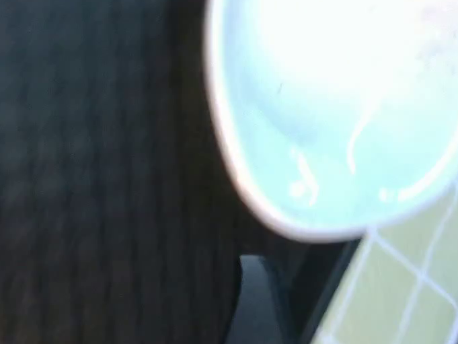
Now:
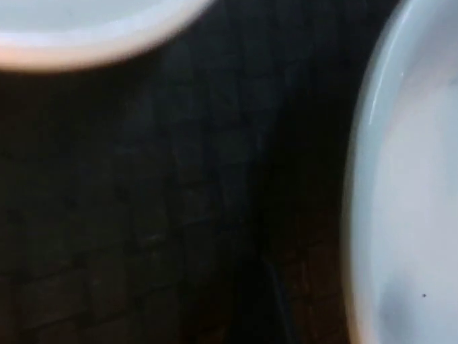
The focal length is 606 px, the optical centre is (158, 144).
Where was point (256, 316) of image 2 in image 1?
on the gripper
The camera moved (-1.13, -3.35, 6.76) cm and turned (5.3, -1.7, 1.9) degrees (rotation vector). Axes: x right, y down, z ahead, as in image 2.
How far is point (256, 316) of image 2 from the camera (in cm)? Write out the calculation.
Match in image 1: it moves with the camera, so can't triangulate
Depth: about 9.2 cm
